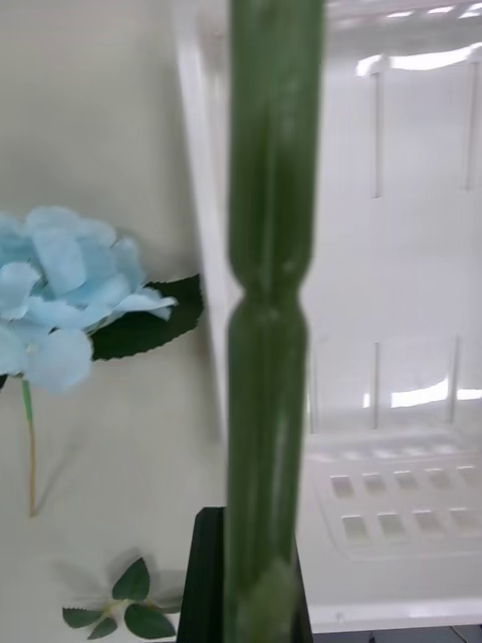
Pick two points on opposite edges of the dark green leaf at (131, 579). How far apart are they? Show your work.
True size ~ 2.9 cm
Edges: (119, 579), (149, 579)
Size in pixels = 149 - 119 = 30 px
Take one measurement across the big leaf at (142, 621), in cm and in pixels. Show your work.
True size ~ 4.7 cm
Edges: (124, 620), (171, 623)
Size in pixels = sqrt((171 - 124)**2 + (623 - 620)**2) = 47 px
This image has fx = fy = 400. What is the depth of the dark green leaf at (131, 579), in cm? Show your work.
Distance = focal length * true size / size in pixels = 400 * 2.9 / 30 = 38.7 cm
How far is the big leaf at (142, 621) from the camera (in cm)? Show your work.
Distance = focal length * true size / size in pixels = 400 * 4.7 / 47 = 40.0 cm
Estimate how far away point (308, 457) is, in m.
0.320
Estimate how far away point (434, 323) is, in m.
0.286
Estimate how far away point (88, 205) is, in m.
0.277
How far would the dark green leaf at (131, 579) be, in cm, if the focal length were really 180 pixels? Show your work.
Distance = focal length * true size / size in pixels = 180 * 2.9 / 30 = 17.4 cm
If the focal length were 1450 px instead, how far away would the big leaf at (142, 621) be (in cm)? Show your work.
Distance = focal length * true size / size in pixels = 1450 * 4.7 / 47 = 145.0 cm
